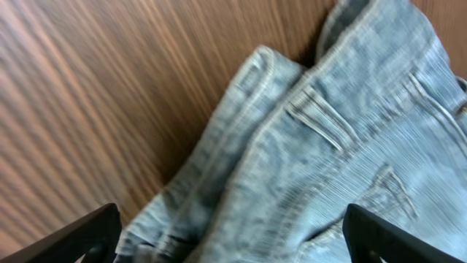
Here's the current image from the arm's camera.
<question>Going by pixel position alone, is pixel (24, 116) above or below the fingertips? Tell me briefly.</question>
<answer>In the frame, pixel (24, 116) is above the fingertips.</answer>
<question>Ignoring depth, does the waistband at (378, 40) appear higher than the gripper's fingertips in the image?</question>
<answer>Yes.</answer>
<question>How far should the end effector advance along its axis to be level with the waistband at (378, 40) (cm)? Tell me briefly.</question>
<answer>5.2 cm ahead.</answer>
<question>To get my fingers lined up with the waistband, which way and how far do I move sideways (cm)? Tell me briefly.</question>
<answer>Looks like 7.1 cm to the right.</answer>
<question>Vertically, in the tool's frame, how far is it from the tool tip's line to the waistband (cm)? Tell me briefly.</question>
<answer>About 6.2 cm up.</answer>
